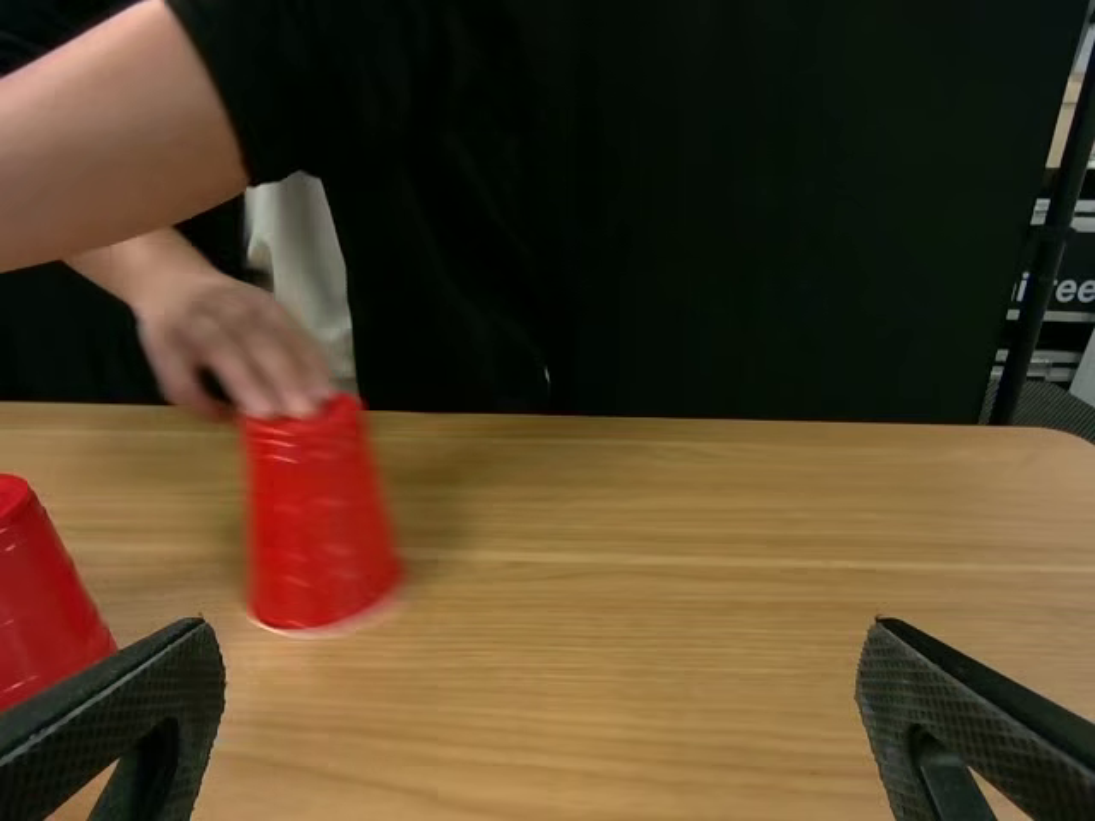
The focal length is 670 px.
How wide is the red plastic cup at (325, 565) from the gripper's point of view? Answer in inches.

Best guess: 2.9 inches.

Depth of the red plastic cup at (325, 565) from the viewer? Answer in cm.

About 36.1 centimetres.

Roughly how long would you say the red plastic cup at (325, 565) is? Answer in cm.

12.2 centimetres, roughly.

